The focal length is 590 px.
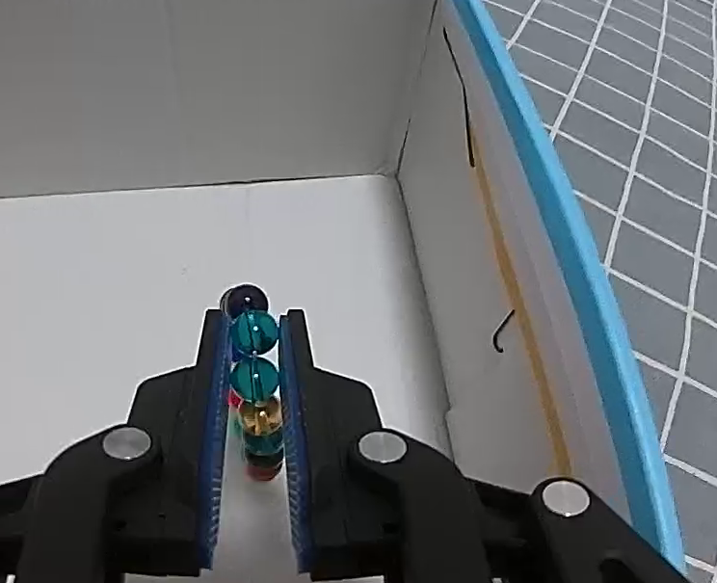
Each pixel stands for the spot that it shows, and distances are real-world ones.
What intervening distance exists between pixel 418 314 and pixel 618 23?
1.010ft

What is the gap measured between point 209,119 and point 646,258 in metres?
0.214

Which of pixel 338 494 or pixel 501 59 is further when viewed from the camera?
pixel 501 59

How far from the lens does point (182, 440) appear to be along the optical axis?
81 mm

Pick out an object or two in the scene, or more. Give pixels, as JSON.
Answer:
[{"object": "multicoloured bead bracelet", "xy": [256, 377]}]

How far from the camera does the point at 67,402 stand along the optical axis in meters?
0.204

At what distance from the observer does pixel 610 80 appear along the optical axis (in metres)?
0.345

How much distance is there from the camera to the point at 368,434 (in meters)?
0.083

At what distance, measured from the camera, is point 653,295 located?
0.259 metres

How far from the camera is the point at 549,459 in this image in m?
0.140

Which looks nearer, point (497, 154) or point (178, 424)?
point (178, 424)

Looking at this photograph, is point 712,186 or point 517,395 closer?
point 517,395

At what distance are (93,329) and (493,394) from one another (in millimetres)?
151

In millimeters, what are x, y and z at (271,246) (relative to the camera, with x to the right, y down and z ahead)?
(-36, -19, 246)

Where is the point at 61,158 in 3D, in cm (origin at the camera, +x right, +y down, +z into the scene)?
(-12.5, -5.4, 22.3)

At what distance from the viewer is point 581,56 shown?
13.96 inches

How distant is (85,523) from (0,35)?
7.00 inches

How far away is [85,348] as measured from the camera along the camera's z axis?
8.46 inches
